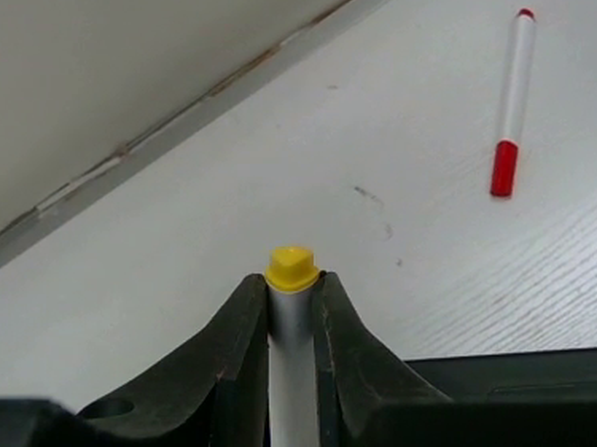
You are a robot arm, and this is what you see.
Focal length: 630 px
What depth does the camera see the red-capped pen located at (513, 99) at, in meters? 0.369 meters
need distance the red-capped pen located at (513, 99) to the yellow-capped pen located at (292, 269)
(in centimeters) 27.2 centimeters
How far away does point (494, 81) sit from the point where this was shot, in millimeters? 380 millimeters
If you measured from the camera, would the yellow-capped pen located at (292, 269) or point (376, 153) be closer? the yellow-capped pen located at (292, 269)
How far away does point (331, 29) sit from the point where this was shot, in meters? 0.454 meters
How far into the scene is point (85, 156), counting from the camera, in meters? 0.492 meters
